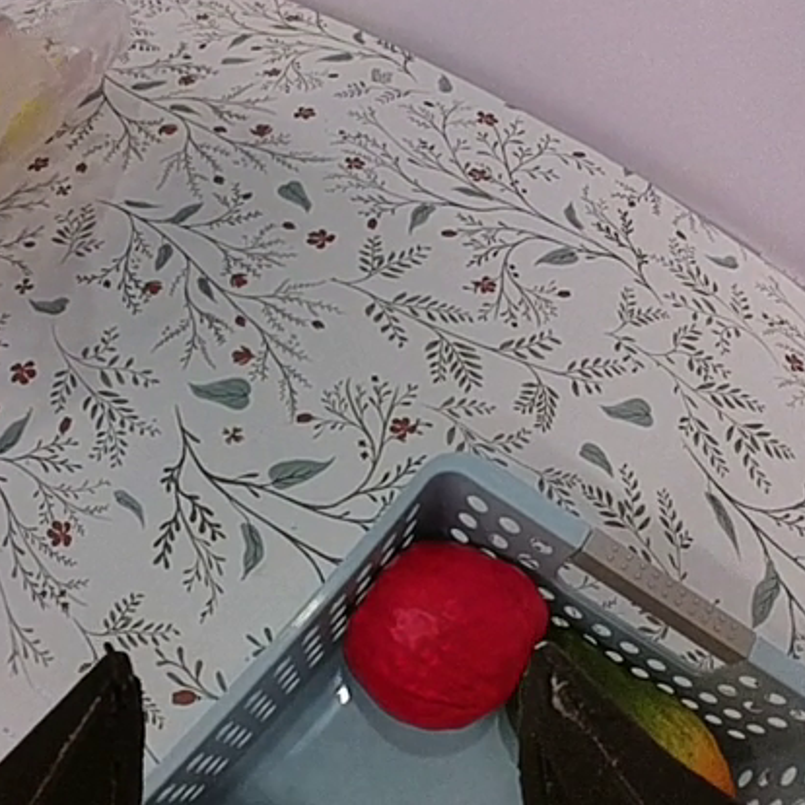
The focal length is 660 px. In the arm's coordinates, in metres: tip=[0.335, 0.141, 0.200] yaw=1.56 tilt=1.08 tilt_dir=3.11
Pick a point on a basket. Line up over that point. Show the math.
Basket: pixel (292, 743)
Spot straight below the gripper: (320, 735)
Gap right in the image: about -0.012 m
Gap up in the image: about -0.004 m
Image right, in the arm's axes = (cos(yaw), sin(yaw)) = (cos(1.56), sin(1.56)) = (0.011, 1.000)
Image up, in the arm's axes = (-sin(yaw), cos(yaw)) = (-1.000, 0.011)
Move = gap right * image right + gap up * image up = -0.012 * (0.011, 1.000) + (-0.004) * (-1.000, 0.011) = (0.004, -0.012) m
Goal = tip + move = (0.335, 0.141) + (0.004, -0.012) = (0.339, 0.129) m
Distance to move = sqrt(0.004^2 + (-0.012)^2) = 0.013 m
Lined up to begin with (within 0.02 m)? 0.013 < 0.02, so yes
